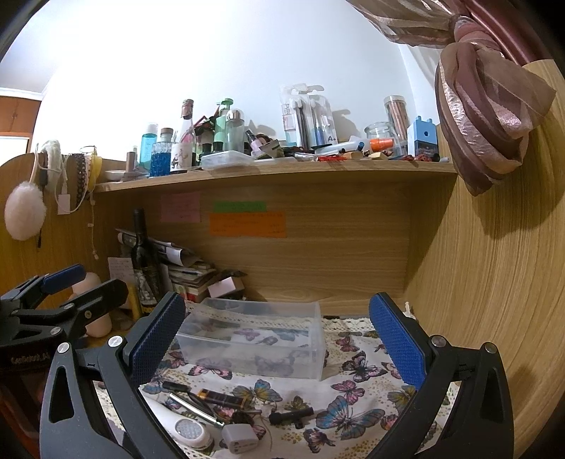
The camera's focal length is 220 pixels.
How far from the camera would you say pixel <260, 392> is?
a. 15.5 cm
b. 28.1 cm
b

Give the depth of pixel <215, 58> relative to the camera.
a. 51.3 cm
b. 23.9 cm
a

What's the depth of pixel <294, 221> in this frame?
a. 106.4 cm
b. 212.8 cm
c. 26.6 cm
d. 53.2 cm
d

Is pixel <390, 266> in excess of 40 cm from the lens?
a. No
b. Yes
b

